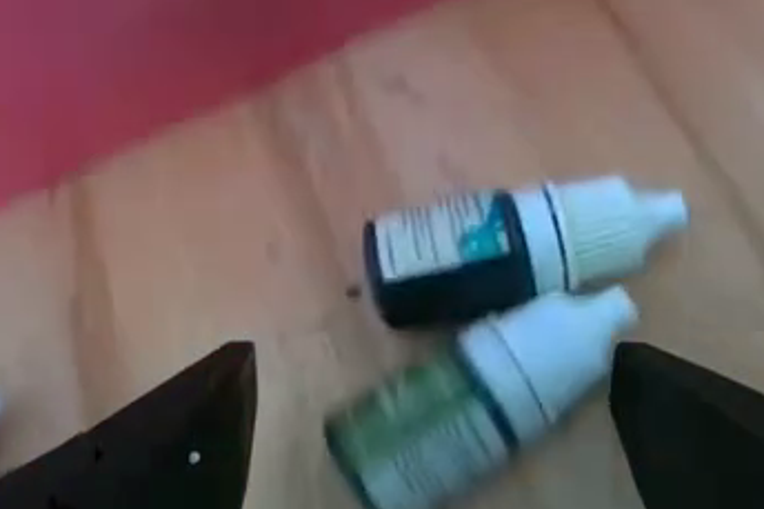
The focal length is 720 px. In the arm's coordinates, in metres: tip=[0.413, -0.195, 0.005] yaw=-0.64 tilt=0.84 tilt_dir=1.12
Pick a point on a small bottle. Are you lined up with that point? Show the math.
Small bottle: at (438, 425)
Going straight down, the gripper lands at: (434, 366)
Gap right in the image ≈ 0.001 m
Gap up in the image ≈ -0.010 m
Image right, in the arm's axes = (cos(yaw), sin(yaw)) = (cos(-0.64), sin(-0.64)) = (0.802, -0.597)
Image up, in the arm's axes = (-sin(yaw), cos(yaw)) = (0.597, 0.802)
Move = gap right * image right + gap up * image up = 0.001 * (0.802, -0.597) + (-0.010) * (0.597, 0.802) = (-0.005, -0.009) m
Goal = tip + move = (0.413, -0.195) + (-0.005, -0.009) = (0.408, -0.204) m
Length of the move = sqrt((-0.005)^2 + (-0.009)^2) = 0.010 m
Lined up (within 0.02 m)? 0.010 < 0.02, so yes
